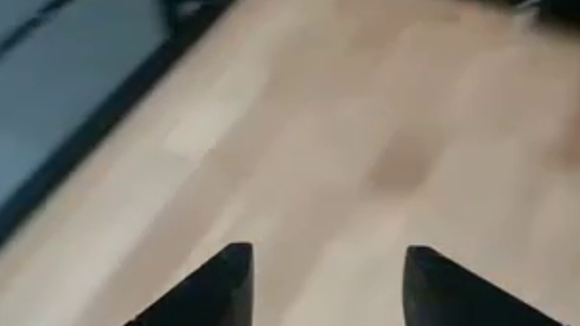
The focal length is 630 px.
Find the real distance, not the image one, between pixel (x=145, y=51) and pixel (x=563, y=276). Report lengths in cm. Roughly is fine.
179cm
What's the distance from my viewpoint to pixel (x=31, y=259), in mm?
507mm
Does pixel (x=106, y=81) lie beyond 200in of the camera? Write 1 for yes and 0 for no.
0
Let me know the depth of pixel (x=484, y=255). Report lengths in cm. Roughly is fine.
50cm
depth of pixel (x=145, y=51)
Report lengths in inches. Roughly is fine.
82in
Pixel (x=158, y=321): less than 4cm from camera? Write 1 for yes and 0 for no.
0
